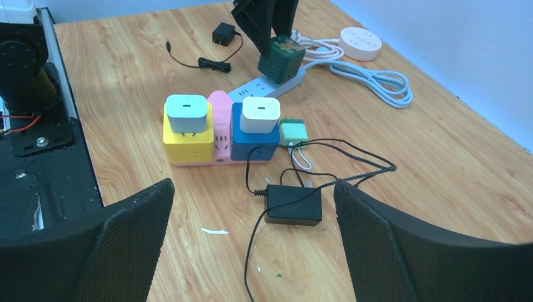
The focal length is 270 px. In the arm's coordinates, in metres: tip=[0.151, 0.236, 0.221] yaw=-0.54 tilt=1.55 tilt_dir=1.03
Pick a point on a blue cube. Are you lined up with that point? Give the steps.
Blue cube: pixel (245, 141)
Spot straight below the gripper: (231, 280)
Error right in the picture ≈ 0.001 m
Error up in the picture ≈ 0.138 m
Picture right, in the arm's axes = (cos(yaw), sin(yaw)) = (cos(-0.54), sin(-0.54)) = (0.858, -0.514)
Picture up, in the arm's axes = (-sin(yaw), cos(yaw)) = (0.514, 0.858)
Move = error right × picture right + error up × picture up = 0.001 × (0.858, -0.514) + 0.138 × (0.514, 0.858) = (0.072, 0.118) m
New position = tip + move = (0.151, 0.236) + (0.072, 0.118) = (0.223, 0.354) m
Distance to move = √(0.072² + 0.118²) = 0.138 m
Lined up (within 0.02 m)? 0.138 ≥ 0.02, so no
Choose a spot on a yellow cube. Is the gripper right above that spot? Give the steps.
Yellow cube: pixel (189, 148)
Spot straight below the gripper: (231, 280)
Error right in the picture ≈ -0.065 m
Error up in the picture ≈ 0.129 m
Picture right, in the arm's axes = (cos(yaw), sin(yaw)) = (cos(-0.54), sin(-0.54)) = (0.858, -0.514)
Picture up, in the arm's axes = (-sin(yaw), cos(yaw)) = (0.514, 0.858)
Move = error right × picture right + error up × picture up = -0.065 × (0.858, -0.514) + 0.129 × (0.514, 0.858) = (0.011, 0.144) m
New position = tip + move = (0.151, 0.236) + (0.011, 0.144) = (0.162, 0.380) m
Distance to move = √(0.011² + 0.144²) = 0.144 m
Lined up (within 0.02 m)? 0.144 ≥ 0.02, so no
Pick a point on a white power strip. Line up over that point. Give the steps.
White power strip: pixel (259, 87)
Spot straight below the gripper: (231, 280)
Error right in the picture ≈ 0.022 m
Error up in the picture ≈ 0.311 m
Picture right, in the arm's axes = (cos(yaw), sin(yaw)) = (cos(-0.54), sin(-0.54)) = (0.858, -0.514)
Picture up, in the arm's axes = (-sin(yaw), cos(yaw)) = (0.514, 0.858)
Move = error right × picture right + error up × picture up = 0.022 × (0.858, -0.514) + 0.311 × (0.514, 0.858) = (0.179, 0.256) m
New position = tip + move = (0.151, 0.236) + (0.179, 0.256) = (0.330, 0.492) m
Distance to move = √(0.179² + 0.256²) = 0.312 m
Lined up before moving (within 0.02 m)? 0.312 ≥ 0.02, so no
